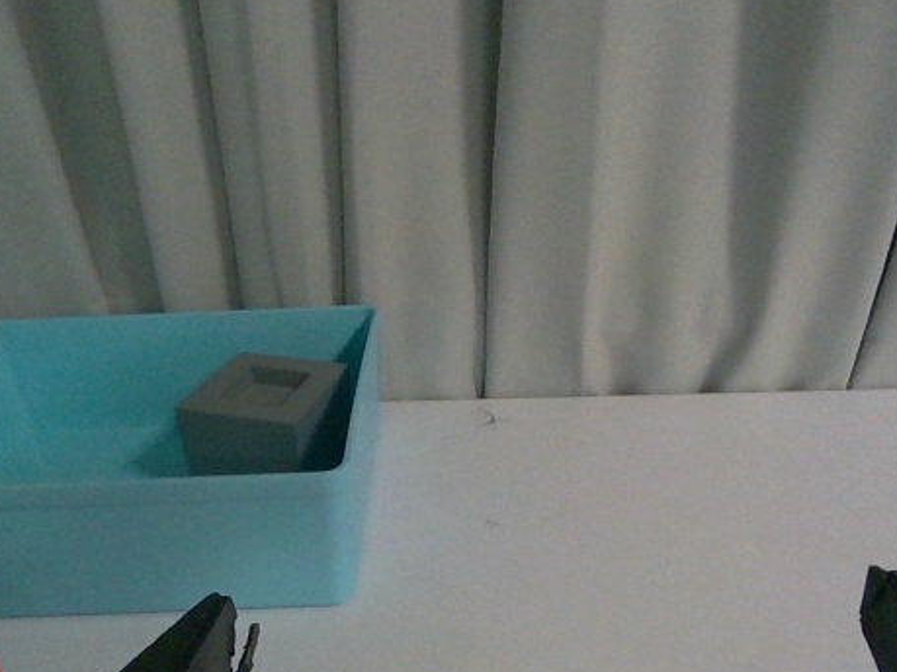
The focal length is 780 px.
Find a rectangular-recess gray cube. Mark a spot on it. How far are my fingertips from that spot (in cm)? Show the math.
Where the fingertips would meet: at (517, 600), depth ≈ 10.0 cm
Rectangular-recess gray cube: at (253, 420), depth ≈ 49.9 cm
Forward = object depth − fingertip depth = 49.9 − 10.0 = 39.9 cm
Right of the fingertips ≈ -13.8 cm
Down from the fingertips ≈ -2.5 cm
Distance = √(forward² + right² + down²) = √(39.9² + (-13.8)² + (-2.5)²) = 42.3 cm
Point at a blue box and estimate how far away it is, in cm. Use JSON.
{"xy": [18, 434], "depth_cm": 63.6}
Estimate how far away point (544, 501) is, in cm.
56.5
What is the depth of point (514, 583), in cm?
49.3
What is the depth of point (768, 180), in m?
0.60
